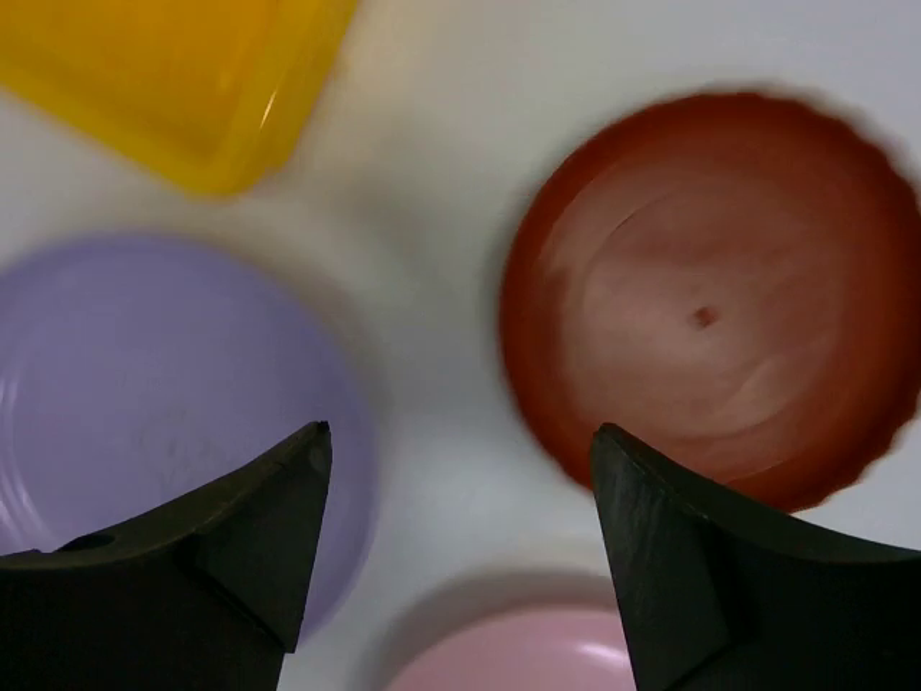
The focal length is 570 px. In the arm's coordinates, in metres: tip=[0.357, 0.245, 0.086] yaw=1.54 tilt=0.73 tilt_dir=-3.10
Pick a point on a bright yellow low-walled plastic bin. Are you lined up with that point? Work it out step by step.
Bright yellow low-walled plastic bin: at (199, 87)
Where the gripper would land, going straight down: (477, 371)
Offset right in the image ≈ -0.118 m
Offset up in the image ≈ 0.122 m
Image right, in the arm's axes = (cos(yaw), sin(yaw)) = (cos(1.54), sin(1.54)) = (0.031, 1.000)
Image up, in the arm's axes = (-sin(yaw), cos(yaw)) = (-1.000, 0.031)
Move = offset right × image right + offset up × image up = -0.118 × (0.031, 1.000) + 0.122 × (-1.000, 0.031) = (-0.126, -0.114) m
New position = tip + move = (0.357, 0.245) + (-0.126, -0.114) = (0.231, 0.131) m
Length of the move = √((-0.126)² + (-0.114)²) = 0.170 m
Lined up (within 0.02 m)? 0.170 ≥ 0.02, so no
